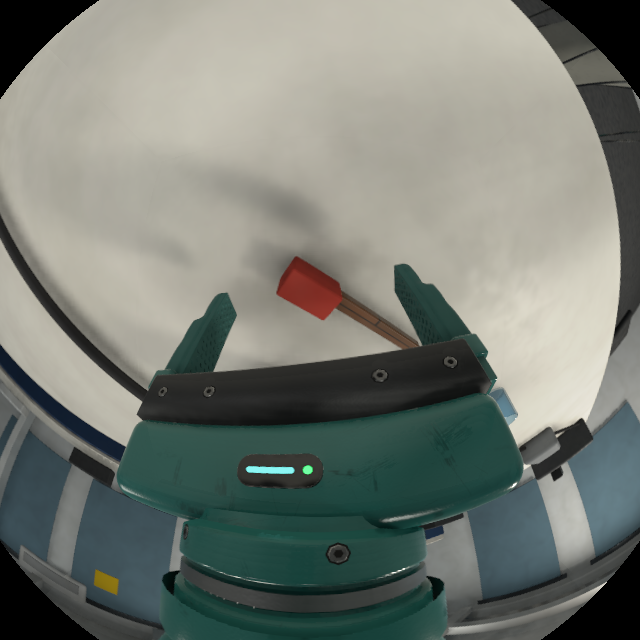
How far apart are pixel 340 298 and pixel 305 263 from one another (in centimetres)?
3.9

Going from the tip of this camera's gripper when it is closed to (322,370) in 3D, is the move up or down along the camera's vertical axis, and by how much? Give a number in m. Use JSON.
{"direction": "down", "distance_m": 0.033}

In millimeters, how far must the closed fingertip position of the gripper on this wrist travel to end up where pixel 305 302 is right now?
26

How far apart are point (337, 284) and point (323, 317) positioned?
30 millimetres

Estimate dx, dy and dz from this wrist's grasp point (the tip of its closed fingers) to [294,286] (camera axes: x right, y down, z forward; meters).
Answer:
(-0.012, -0.005, 0.017)

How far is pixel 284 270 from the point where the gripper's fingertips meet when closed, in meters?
0.053

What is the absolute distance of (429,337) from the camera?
0.318ft

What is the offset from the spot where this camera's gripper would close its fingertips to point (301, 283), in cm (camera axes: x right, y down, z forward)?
(-0.7, -0.7, 1.6)

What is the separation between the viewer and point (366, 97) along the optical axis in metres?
0.110

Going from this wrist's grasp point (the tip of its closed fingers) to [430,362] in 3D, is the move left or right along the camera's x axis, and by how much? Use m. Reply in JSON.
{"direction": "right", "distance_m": 0.037}

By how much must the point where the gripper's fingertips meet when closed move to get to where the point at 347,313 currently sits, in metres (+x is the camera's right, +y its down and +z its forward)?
(0.031, 0.014, 0.055)

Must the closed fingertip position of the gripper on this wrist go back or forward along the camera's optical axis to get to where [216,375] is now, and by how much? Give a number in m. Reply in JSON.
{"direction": "back", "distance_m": 0.082}

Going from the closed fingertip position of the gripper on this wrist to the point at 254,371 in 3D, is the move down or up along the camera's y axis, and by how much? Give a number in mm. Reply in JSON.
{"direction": "down", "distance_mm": 35}

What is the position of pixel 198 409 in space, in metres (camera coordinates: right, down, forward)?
(-0.035, 0.026, 0.059)

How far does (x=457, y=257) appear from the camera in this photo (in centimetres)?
18.5

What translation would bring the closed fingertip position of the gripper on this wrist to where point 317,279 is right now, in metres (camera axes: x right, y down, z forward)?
(0.005, -0.011, 0.020)

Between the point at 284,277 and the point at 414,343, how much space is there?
0.150 meters

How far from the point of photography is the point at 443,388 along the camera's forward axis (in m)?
0.052

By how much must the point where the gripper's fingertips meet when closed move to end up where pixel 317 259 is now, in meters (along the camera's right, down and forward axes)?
(0.004, -0.030, 0.037)

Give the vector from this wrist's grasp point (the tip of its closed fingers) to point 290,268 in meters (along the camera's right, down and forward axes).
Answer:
(-0.015, -0.019, 0.018)
